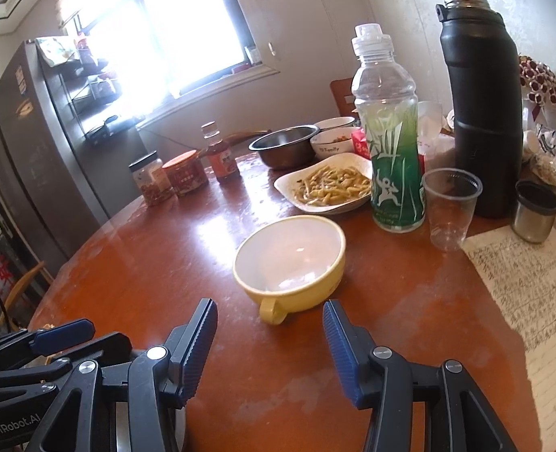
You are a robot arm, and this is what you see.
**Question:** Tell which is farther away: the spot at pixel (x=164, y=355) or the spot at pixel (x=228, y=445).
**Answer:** the spot at pixel (x=228, y=445)

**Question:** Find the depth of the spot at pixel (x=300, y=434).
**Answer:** roughly 133 mm

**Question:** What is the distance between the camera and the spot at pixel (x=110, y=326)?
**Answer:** roughly 281 mm

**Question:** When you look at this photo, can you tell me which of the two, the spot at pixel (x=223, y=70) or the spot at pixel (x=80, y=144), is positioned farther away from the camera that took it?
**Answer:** the spot at pixel (x=223, y=70)

